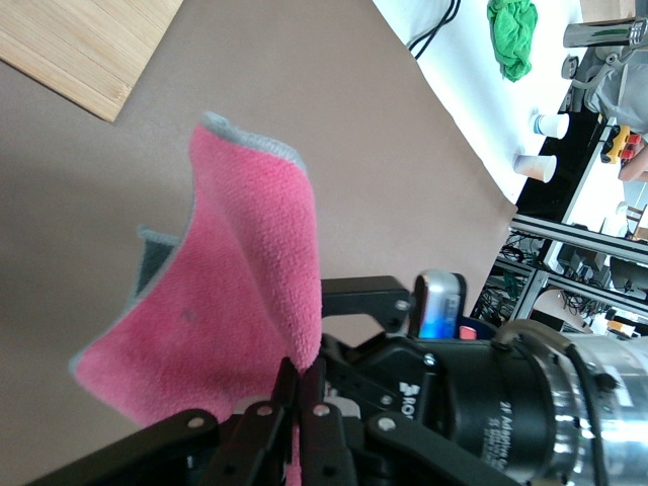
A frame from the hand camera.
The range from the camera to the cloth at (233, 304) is 17.1 cm.
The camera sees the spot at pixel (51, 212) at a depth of 38.8 cm.
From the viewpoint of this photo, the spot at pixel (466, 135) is 86.9 cm away.
